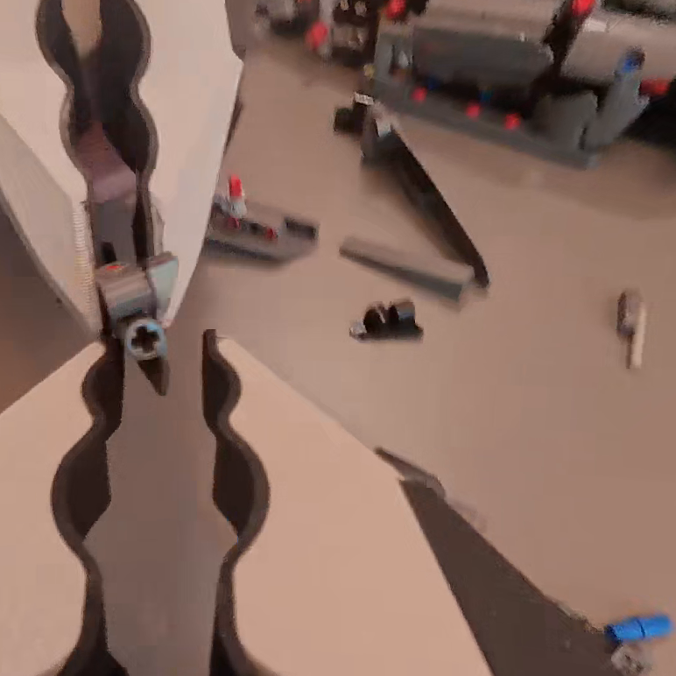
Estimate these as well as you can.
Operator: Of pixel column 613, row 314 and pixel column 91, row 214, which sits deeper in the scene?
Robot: pixel column 613, row 314
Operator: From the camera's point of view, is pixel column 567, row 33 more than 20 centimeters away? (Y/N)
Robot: Y
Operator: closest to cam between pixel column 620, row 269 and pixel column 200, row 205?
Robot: pixel column 200, row 205
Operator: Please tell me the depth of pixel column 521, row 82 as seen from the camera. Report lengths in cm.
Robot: roughly 30.5 centimeters
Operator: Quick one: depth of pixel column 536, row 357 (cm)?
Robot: roughly 25.7 centimeters
